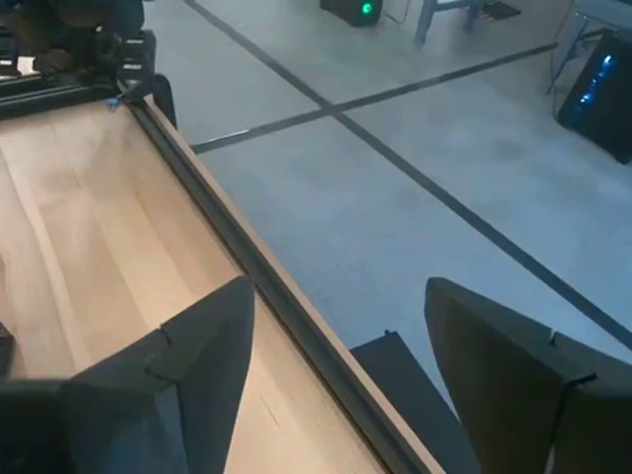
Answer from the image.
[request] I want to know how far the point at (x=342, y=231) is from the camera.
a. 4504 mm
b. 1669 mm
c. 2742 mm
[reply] b
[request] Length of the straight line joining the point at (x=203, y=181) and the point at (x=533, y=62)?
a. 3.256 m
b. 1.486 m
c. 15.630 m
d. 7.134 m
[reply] a
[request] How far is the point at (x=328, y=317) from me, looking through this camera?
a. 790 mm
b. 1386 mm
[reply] b
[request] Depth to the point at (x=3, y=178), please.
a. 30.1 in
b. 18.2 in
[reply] b
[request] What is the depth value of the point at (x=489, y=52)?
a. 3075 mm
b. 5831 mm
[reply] a
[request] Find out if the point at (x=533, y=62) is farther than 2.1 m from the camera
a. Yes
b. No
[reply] a
